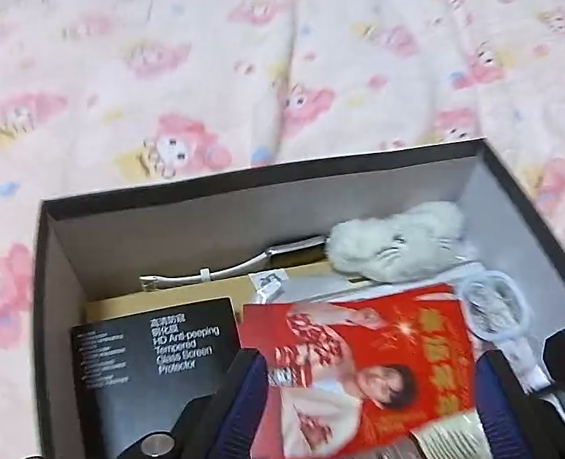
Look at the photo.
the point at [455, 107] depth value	46.3 cm
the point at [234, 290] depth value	29.2 cm
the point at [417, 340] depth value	24.7 cm
